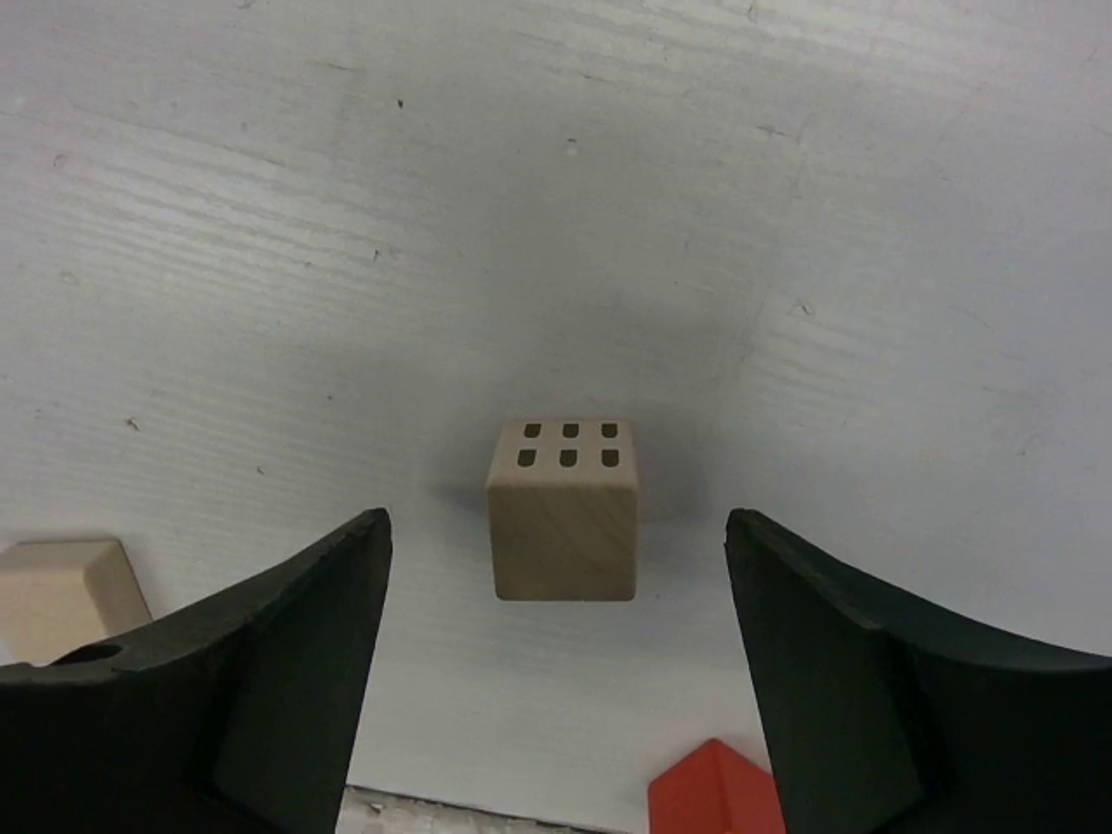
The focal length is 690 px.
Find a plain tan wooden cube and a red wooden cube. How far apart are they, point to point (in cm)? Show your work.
Plain tan wooden cube: at (562, 509), depth ~ 12.8 cm
Red wooden cube: at (713, 796), depth ~ 17.9 cm
Gap in the image plane ~ 9.1 cm
Depth gap = 17.9 - 12.8 = 5.1 cm
Total distance = sqrt(gap in the image plane**2 + depth gap**2) = sqrt(9.1**2 + 5.1**2) = 10.4 cm
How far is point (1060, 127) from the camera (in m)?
0.122
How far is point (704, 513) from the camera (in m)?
0.162
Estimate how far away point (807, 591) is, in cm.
10.0
